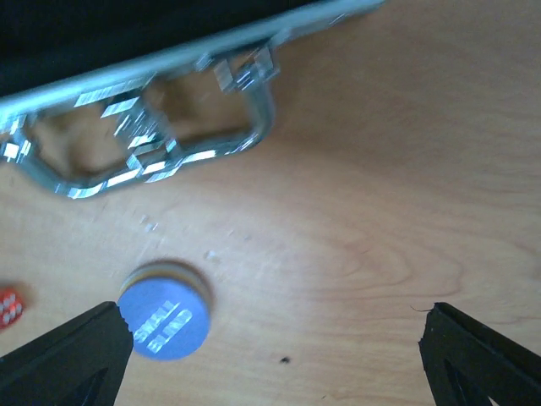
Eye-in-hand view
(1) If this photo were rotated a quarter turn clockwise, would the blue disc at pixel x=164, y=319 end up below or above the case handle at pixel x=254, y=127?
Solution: above
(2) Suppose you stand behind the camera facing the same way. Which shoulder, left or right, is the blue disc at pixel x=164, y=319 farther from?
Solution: right
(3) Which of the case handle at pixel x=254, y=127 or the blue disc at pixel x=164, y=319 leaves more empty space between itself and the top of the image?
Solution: the blue disc
